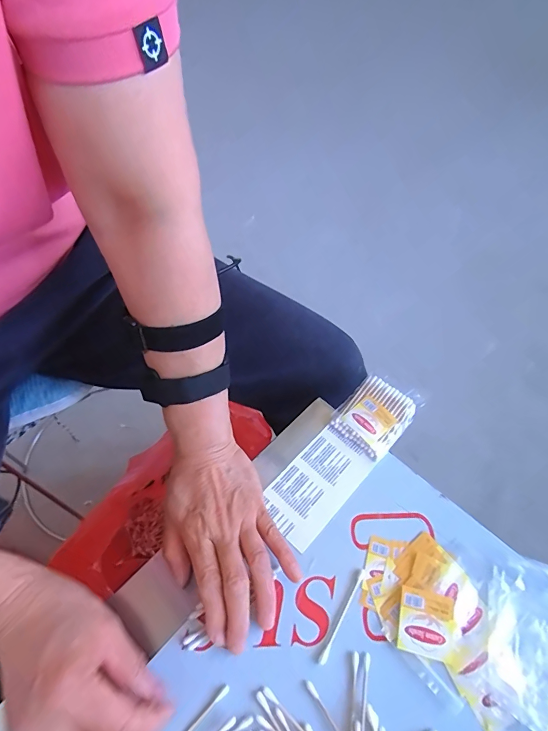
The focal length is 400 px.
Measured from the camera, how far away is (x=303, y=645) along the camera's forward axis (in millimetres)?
302

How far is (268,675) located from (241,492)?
12.8 centimetres

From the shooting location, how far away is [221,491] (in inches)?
13.19

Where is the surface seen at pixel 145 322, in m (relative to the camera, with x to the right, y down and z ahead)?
(-0.093, -0.031, 0.293)

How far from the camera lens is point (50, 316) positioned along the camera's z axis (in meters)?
0.403

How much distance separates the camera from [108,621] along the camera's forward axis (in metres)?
0.271

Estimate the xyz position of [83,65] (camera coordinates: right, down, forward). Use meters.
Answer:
(-0.089, -0.140, 0.189)

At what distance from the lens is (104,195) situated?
9.63 inches

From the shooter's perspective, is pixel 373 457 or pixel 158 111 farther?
pixel 373 457

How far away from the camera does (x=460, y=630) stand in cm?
30.3

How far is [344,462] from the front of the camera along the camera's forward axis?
0.382 metres

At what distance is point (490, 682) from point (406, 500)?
13.4 cm

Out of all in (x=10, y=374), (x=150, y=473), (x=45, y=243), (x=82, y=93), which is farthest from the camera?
(x=150, y=473)

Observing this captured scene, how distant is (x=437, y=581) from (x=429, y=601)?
0.017 m

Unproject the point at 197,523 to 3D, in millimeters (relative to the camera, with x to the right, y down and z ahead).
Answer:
(-60, 124, 319)

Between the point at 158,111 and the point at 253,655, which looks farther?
the point at 253,655

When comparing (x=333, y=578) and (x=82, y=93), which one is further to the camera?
(x=333, y=578)

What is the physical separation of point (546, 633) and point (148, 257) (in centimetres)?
39.9

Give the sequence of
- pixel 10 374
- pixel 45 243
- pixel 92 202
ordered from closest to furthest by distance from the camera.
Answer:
pixel 92 202 < pixel 45 243 < pixel 10 374

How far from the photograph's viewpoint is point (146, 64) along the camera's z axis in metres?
0.199

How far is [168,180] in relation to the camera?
235 millimetres

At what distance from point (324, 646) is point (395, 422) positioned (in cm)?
19.7

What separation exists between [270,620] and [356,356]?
29.3cm
